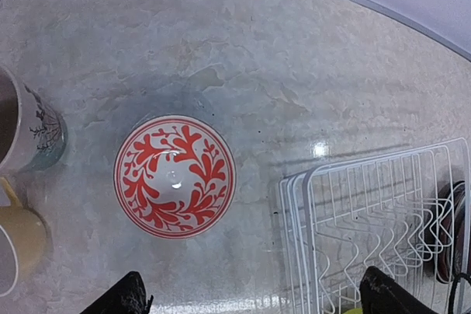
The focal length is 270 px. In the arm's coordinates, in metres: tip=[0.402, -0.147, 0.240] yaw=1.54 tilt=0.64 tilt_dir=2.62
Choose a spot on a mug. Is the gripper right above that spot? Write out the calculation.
Mug: pixel (33, 130)
Going straight down, the gripper lands at: (192, 219)
Error right in the picture ≈ -0.138 m
Error up in the picture ≈ 0.077 m
Picture right, in the arm's axes = (cos(yaw), sin(yaw)) = (cos(1.54), sin(1.54)) = (0.031, 1.000)
Picture up, in the arm's axes = (-sin(yaw), cos(yaw)) = (-1.000, 0.031)
Move = error right × picture right + error up × picture up = -0.138 × (0.031, 1.000) + 0.077 × (-1.000, 0.031) = (-0.081, -0.136) m
New position = tip + move = (0.402, -0.147) + (-0.081, -0.136) = (0.321, -0.283) m
Distance to move = √((-0.081)² + (-0.136)²) = 0.158 m
Lined up (within 0.02 m)? 0.158 ≥ 0.02, so no
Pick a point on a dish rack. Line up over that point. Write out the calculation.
Dish rack: pixel (359, 214)
Going straight down, the gripper lands at: (192, 219)
Error right in the picture ≈ 0.254 m
Error up in the picture ≈ -0.021 m
Picture right, in the arm's axes = (cos(yaw), sin(yaw)) = (cos(1.54), sin(1.54)) = (0.031, 1.000)
Picture up, in the arm's axes = (-sin(yaw), cos(yaw)) = (-1.000, 0.031)
Move = error right × picture right + error up × picture up = 0.254 × (0.031, 1.000) + (-0.021) × (-1.000, 0.031) = (0.029, 0.253) m
New position = tip + move = (0.402, -0.147) + (0.029, 0.253) = (0.431, 0.106) m
Distance to move = √(0.029² + 0.253²) = 0.255 m
Already lined up (within 0.02 m)? 0.255 ≥ 0.02, so no
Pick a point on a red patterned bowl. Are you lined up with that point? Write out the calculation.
Red patterned bowl: pixel (174, 173)
Going straight down, the gripper lands at: (192, 219)
Error right in the picture ≈ -0.014 m
Error up in the picture ≈ 0.046 m
Picture right, in the arm's axes = (cos(yaw), sin(yaw)) = (cos(1.54), sin(1.54)) = (0.031, 1.000)
Picture up, in the arm's axes = (-sin(yaw), cos(yaw)) = (-1.000, 0.031)
Move = error right × picture right + error up × picture up = -0.014 × (0.031, 1.000) + 0.046 × (-1.000, 0.031) = (-0.046, -0.013) m
New position = tip + move = (0.402, -0.147) + (-0.046, -0.013) = (0.356, -0.160) m
Distance to move = √((-0.046)² + (-0.013)²) = 0.048 m
Lined up (within 0.02 m)? 0.048 ≥ 0.02, so no
